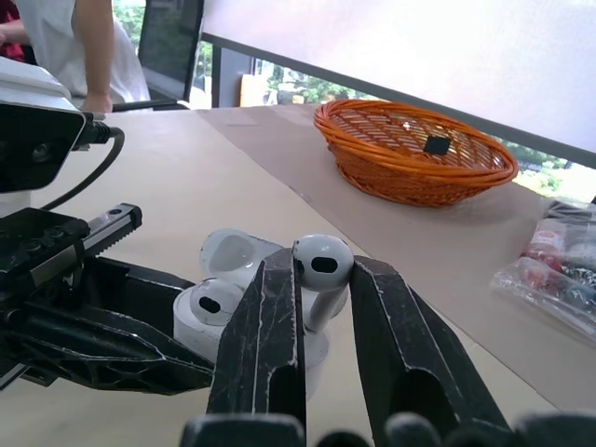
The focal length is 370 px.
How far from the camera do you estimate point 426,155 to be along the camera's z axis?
55.0 centimetres

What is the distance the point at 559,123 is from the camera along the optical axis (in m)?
0.65

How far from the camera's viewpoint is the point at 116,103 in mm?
908

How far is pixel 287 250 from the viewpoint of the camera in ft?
0.31

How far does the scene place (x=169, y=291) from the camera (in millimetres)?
133

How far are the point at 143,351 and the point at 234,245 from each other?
0.139 feet

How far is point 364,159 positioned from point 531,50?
492 mm

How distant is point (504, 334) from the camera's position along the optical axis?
0.910 ft

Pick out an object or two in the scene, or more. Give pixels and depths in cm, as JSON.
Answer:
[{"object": "person", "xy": [89, 46], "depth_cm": 86.4}]

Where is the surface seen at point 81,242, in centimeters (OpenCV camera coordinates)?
(-8.6, 0.7, 14.2)

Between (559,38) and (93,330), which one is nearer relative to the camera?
(93,330)

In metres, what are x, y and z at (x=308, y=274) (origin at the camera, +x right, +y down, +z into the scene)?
(0.002, 0.013, 0.094)

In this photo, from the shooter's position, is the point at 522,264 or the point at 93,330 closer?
the point at 93,330

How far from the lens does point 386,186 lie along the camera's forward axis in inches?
16.89

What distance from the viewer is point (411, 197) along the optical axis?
436mm

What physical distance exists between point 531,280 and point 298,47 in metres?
0.89

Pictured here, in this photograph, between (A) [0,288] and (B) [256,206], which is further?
(B) [256,206]

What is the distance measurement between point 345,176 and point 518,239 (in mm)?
218
